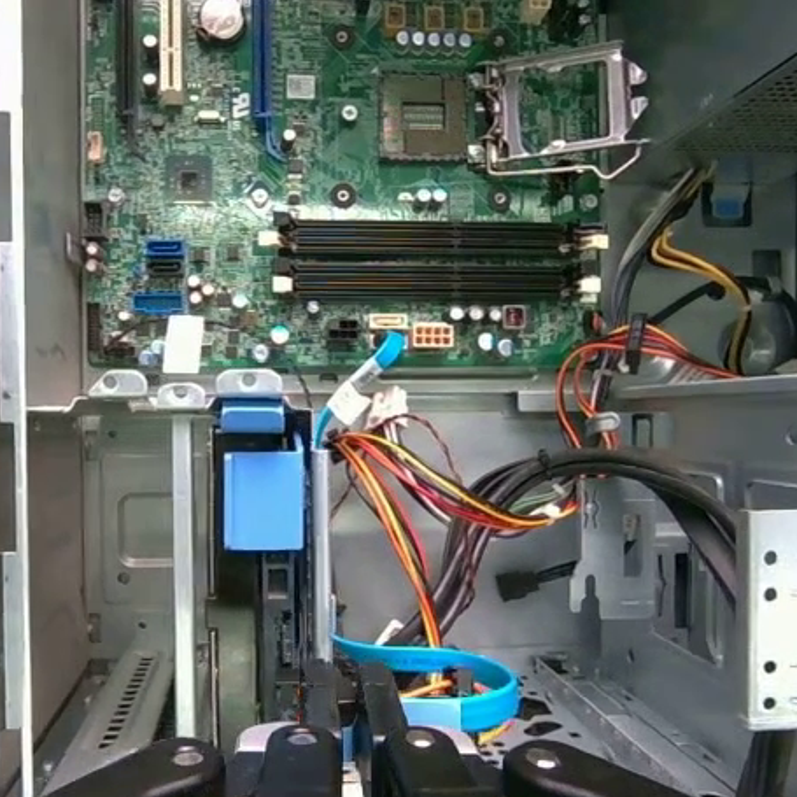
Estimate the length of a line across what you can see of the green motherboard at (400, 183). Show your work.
Real span ~ 24.2 cm
Edges: (84, 183), (599, 183)
Span in pixels = 599 - 84 = 515 px
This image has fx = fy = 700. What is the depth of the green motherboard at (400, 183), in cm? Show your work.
Distance from the camera = focal length * real span / span in pixels = 700 * 24.2 / 515 = 32.9 cm
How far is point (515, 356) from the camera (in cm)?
32.9
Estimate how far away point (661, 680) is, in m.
0.289
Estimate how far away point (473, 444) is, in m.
0.341
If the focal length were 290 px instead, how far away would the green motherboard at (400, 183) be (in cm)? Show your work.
Distance from the camera = focal length * real span / span in pixels = 290 * 24.2 / 515 = 13.6 cm
